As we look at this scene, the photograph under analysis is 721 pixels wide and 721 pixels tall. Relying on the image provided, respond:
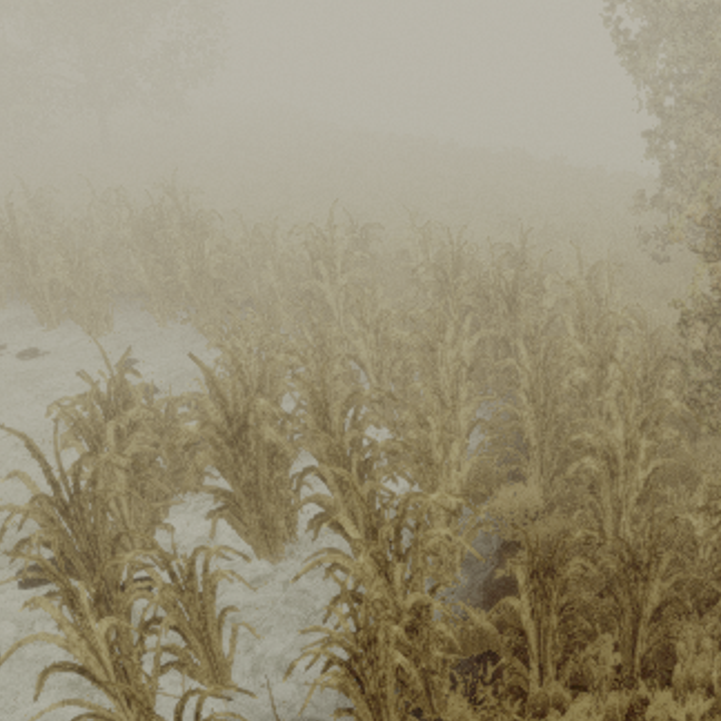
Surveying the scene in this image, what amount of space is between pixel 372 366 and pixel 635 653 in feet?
15.1

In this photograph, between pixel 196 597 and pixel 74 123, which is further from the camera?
pixel 74 123

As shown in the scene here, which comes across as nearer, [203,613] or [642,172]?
[203,613]

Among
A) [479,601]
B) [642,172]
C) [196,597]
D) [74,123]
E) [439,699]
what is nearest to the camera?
[439,699]

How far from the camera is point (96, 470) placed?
5.70 meters

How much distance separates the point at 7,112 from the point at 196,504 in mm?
26250

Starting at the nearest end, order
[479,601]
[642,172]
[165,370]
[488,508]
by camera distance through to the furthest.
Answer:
[479,601]
[488,508]
[165,370]
[642,172]

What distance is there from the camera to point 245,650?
5968 mm

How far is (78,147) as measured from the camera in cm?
3284

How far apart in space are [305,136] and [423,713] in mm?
30824

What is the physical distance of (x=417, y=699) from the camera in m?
4.53

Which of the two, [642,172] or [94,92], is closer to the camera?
[642,172]

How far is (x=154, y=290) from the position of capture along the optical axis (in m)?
12.9

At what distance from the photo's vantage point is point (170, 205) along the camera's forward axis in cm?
1543

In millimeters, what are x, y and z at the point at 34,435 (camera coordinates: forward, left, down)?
(10092, 4035, 1019)

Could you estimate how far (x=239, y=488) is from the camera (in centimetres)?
649

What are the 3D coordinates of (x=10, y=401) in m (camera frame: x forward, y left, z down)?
(11.10, 4.72, 0.65)

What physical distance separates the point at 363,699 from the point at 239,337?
5944 millimetres

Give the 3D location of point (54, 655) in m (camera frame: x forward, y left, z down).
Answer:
(6.34, 2.47, 2.48)

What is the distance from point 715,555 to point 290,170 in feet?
69.0

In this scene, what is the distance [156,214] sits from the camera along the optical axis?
13.8 m

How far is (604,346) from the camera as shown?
7316 millimetres
